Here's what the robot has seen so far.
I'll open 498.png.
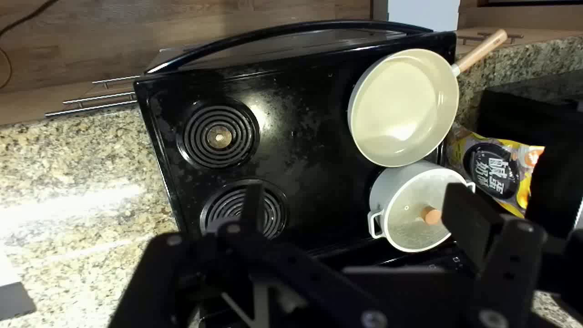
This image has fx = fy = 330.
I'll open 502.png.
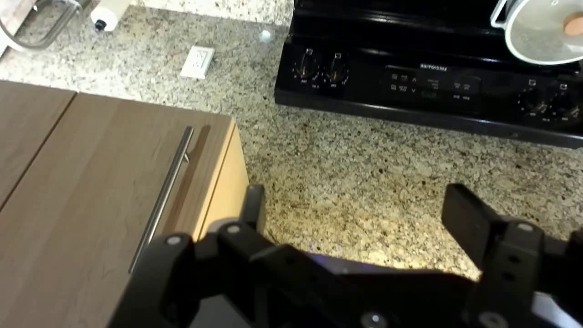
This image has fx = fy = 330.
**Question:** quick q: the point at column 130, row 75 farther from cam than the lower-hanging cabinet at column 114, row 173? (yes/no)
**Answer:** Yes.

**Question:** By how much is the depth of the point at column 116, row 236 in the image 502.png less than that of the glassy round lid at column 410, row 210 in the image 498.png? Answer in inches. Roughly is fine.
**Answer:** 18 inches.

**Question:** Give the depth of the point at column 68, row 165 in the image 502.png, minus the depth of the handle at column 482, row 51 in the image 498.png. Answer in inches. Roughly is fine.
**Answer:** -14 inches.

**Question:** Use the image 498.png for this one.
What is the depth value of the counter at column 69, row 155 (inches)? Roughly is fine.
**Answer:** 29 inches.

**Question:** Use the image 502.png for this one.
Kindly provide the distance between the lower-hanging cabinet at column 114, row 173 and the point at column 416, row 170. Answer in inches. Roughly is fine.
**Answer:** 26 inches.

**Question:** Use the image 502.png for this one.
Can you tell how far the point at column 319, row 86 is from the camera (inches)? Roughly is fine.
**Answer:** 32 inches.

